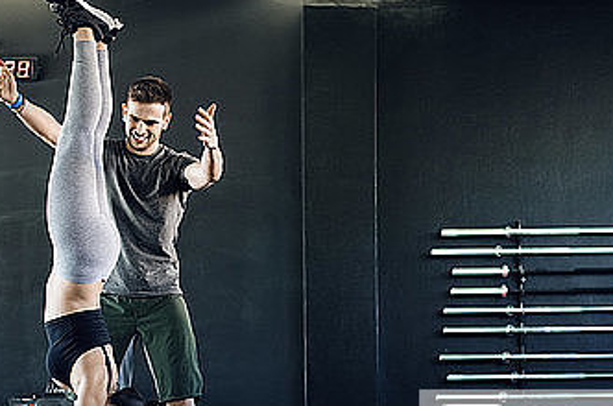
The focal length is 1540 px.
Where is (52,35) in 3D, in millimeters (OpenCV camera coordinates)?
(-1564, -1028, 9551)

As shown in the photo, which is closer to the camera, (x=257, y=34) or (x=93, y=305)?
(x=93, y=305)

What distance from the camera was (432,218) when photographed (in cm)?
951

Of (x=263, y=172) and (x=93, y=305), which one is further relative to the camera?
(x=263, y=172)

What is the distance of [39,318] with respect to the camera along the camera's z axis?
932cm

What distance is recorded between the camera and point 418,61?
9631mm

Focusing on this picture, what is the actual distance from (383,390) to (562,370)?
1104 mm

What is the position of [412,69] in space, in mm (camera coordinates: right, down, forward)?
(660, -831, 9630)

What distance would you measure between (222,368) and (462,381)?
4.78ft

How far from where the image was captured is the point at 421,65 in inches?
379

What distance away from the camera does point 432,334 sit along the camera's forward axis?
9.42m

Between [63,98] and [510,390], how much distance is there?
3251mm

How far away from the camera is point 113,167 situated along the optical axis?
812cm

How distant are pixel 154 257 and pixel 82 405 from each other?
1394mm

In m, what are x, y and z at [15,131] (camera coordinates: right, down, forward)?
(-1.79, -0.44, 9.51)

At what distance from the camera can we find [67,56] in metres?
9.61

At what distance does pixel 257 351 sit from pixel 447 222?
141 cm

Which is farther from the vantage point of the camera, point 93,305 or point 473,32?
point 473,32

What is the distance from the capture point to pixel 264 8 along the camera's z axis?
9.64 m

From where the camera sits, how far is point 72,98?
703 centimetres

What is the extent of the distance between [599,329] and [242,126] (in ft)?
8.21
